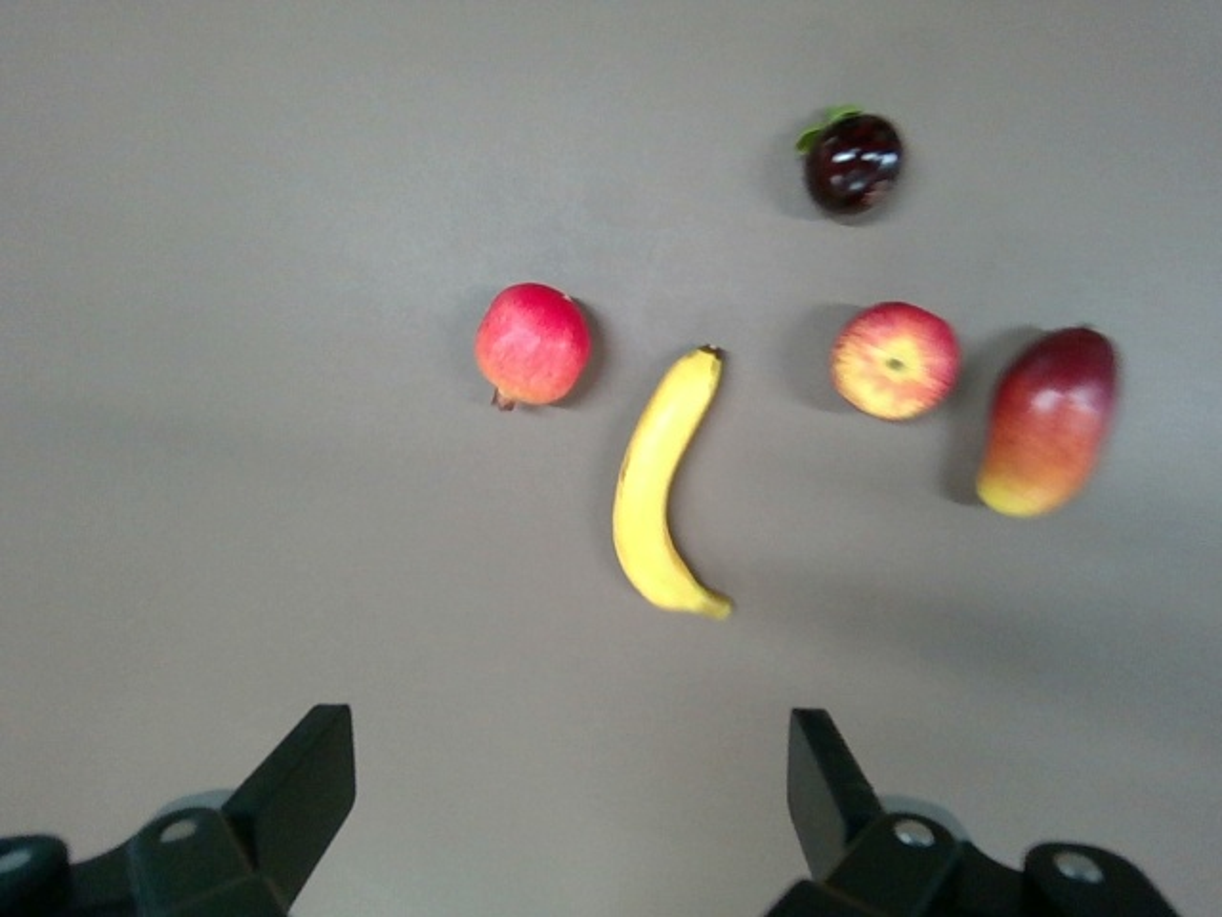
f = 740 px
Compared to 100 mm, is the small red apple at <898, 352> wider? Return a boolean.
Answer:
False
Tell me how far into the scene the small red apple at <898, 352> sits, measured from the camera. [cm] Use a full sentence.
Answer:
Along the camera's viewing axis, the small red apple at <898, 352> is 43.8 cm out.
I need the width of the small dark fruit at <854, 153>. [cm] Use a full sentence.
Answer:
For the small dark fruit at <854, 153>, the width is 5.8 cm.
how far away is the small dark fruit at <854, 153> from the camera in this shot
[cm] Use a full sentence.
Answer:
The estimated depth of the small dark fruit at <854, 153> from the camera is 44.1 cm.
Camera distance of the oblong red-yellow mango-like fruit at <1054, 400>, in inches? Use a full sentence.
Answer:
From where the picture was taken, the oblong red-yellow mango-like fruit at <1054, 400> is about 17.1 in away.
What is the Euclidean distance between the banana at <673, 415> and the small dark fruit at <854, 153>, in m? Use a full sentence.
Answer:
Measured point to point, the banana at <673, 415> and the small dark fruit at <854, 153> are 0.193 m apart.
